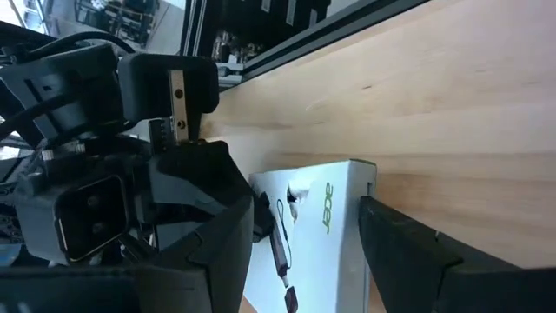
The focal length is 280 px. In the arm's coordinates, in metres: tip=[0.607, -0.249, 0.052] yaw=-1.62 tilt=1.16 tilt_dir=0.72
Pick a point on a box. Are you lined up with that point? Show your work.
Box: at (307, 274)
Going straight down, the gripper lands at: (320, 210)
Gap right in the image ≈ -0.012 m
Gap up in the image ≈ -0.024 m
Image right, in the arm's axes = (cos(yaw), sin(yaw)) = (cos(-1.62), sin(-1.62)) = (-0.049, -0.999)
Image up, in the arm's axes = (-sin(yaw), cos(yaw)) = (0.999, -0.049)
Move = gap right * image right + gap up * image up = -0.012 * (-0.049, -0.999) + (-0.024) * (0.999, -0.049) = (-0.023, 0.013) m
New position = tip + move = (0.607, -0.249) + (-0.023, 0.013) = (0.584, -0.236) m
Length of the move = sqrt((-0.023)^2 + 0.013^2) = 0.026 m
Lined up (within 0.02 m)? 0.026 >= 0.02, so no
